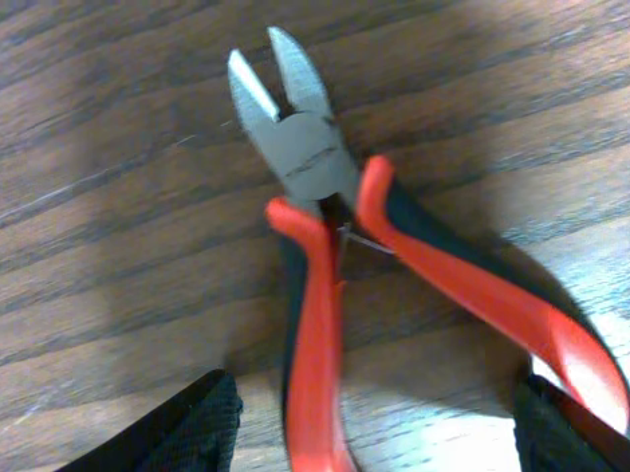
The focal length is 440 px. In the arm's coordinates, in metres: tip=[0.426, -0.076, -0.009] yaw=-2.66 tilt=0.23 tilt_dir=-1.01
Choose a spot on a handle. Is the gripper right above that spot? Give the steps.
Handle: at (322, 463)
Where the gripper would land: (377, 391)
Error right in the picture ≈ -0.012 m
Error up in the picture ≈ -0.010 m
Picture right, in the arm's axes = (cos(yaw), sin(yaw)) = (cos(-2.66), sin(-2.66)) = (-0.886, -0.463)
Picture up, in the arm's axes = (-sin(yaw), cos(yaw)) = (0.463, -0.886)
Move = error right · picture right + error up · picture up = -0.012 · (-0.886, -0.463) + (-0.010) · (0.463, -0.886) = (0.006, 0.014) m
Goal = tip + move = (0.426, -0.076) + (0.006, 0.014) = (0.432, -0.062) m
Distance to move = √(0.006² + 0.014²) = 0.015 m
Lined up (within 0.02 m)? 0.015 < 0.02, so yes
